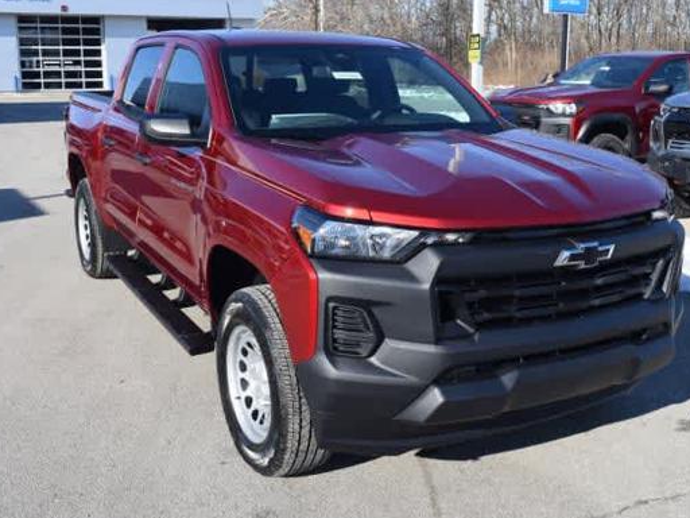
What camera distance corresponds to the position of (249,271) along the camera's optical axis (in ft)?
12.9

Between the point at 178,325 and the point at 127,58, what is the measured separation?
2527mm

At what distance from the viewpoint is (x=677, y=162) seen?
851 centimetres

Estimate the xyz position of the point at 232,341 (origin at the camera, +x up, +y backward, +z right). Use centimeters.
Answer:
(-37, -377, -50)

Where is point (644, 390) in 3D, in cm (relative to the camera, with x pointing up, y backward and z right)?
(-71, -460, 162)

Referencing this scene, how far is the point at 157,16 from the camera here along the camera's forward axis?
39.6m

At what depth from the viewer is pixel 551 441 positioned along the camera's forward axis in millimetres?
4018

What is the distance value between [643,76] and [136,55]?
24.6 feet

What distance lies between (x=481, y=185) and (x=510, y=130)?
1505mm

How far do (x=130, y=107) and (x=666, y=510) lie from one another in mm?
4100

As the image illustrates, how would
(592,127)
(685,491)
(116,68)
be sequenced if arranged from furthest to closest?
(116,68), (592,127), (685,491)

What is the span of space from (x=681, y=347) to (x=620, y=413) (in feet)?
3.88

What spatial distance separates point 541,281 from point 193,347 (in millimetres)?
1898

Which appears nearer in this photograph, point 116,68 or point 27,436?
point 27,436

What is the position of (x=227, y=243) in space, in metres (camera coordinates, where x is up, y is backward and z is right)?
(0.07, -3.74, -0.51)

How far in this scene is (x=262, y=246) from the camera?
3.38m

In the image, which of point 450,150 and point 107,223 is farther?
point 107,223

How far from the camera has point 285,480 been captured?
3.67 metres

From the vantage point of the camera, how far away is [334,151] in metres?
3.75

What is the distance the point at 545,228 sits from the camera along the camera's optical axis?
10.4 ft

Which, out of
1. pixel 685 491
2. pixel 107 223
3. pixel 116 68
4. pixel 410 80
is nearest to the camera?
pixel 685 491

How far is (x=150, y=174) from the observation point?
4.93 metres

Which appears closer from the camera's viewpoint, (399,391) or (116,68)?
(399,391)
